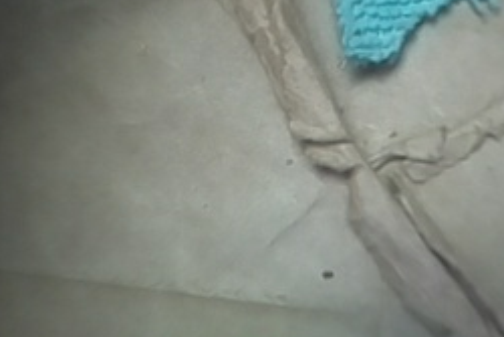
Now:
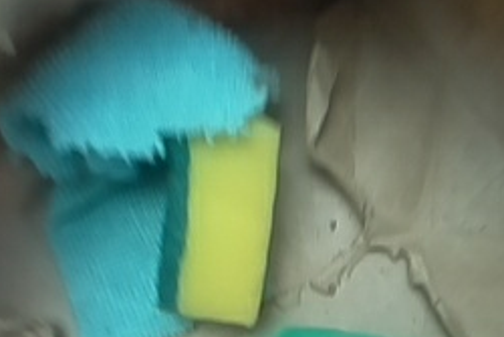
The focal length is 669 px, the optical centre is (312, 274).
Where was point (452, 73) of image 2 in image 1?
out of view
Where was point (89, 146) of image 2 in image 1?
out of view
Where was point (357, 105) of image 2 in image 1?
out of view
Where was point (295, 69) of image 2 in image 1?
out of view
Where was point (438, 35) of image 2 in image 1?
out of view
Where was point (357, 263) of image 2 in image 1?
out of view
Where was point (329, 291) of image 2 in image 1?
out of view
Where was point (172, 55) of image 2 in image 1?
out of view
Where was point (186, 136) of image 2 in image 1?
out of view
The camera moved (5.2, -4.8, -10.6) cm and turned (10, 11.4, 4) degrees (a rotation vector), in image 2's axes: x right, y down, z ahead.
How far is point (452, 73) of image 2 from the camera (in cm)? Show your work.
In image 1: out of view, so can't triangulate
Depth by eye ≈ 22.6 cm
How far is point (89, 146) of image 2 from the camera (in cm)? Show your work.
In image 1: out of view, so can't triangulate
Depth by eye ≈ 16.0 cm
